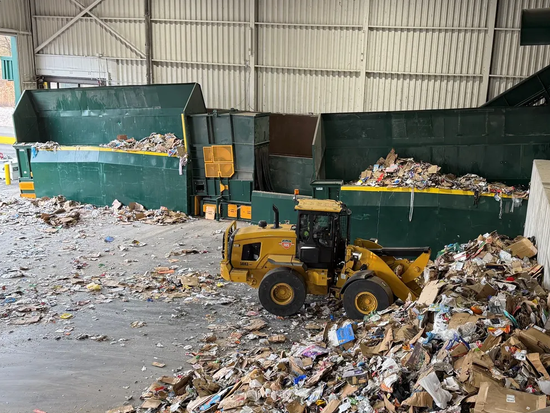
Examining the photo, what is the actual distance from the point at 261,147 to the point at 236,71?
5374 millimetres

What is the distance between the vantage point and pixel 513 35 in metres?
16.1

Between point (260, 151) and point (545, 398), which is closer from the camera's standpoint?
point (545, 398)

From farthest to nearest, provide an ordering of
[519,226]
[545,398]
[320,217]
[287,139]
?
[287,139] > [519,226] > [320,217] > [545,398]

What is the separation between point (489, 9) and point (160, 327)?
1319cm

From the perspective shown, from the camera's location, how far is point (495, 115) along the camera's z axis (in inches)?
455

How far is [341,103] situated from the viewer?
1843 cm

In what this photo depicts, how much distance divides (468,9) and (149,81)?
1091cm

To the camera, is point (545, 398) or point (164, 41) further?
point (164, 41)

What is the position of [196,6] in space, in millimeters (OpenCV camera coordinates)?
(-2577, -6652, 19918)

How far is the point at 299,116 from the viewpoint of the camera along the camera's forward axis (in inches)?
721

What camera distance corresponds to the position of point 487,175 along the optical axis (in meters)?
11.8

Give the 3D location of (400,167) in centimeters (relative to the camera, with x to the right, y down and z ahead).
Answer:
(266, -83, 1210)

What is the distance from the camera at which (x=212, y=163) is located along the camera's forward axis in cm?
1522

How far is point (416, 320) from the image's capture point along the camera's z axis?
6.01 meters

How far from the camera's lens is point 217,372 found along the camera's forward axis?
22.7 ft

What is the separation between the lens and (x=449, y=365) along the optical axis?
4.51 m

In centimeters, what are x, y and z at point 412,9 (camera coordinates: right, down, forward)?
(409, -582, 1707)

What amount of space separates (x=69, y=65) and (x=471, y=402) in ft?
69.0

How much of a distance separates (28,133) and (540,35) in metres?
14.1

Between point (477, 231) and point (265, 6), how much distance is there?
1152cm

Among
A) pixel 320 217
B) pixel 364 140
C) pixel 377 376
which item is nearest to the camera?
pixel 377 376

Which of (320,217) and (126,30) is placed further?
(126,30)
